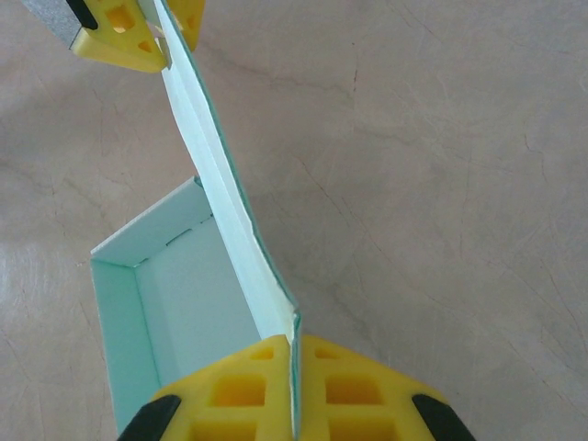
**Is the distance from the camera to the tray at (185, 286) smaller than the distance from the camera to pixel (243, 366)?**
no

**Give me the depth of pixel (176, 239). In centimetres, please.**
28.3 cm

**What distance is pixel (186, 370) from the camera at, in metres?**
0.252 m

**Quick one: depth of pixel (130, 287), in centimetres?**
27.9 cm

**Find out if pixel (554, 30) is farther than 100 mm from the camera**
yes

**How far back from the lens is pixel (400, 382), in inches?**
2.7 in

